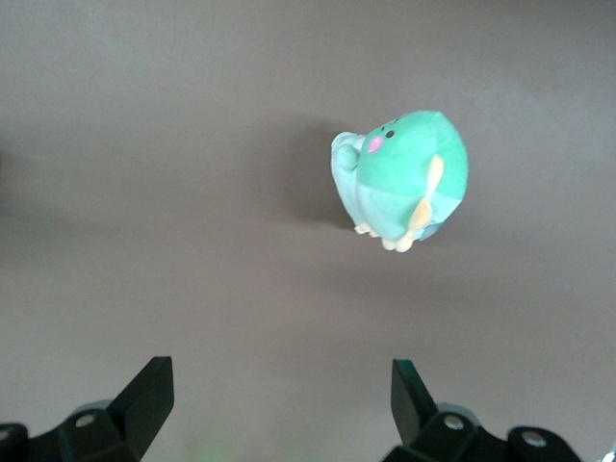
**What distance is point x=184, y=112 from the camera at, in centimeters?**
About 45.4 cm from the camera.

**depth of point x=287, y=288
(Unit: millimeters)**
534 mm or so.

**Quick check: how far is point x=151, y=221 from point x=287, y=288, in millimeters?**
roughly 205 mm

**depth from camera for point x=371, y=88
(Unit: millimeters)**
I'd say 466 mm.

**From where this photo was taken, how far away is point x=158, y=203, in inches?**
Somewhere near 19.0 in.

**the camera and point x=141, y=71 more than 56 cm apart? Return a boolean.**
False

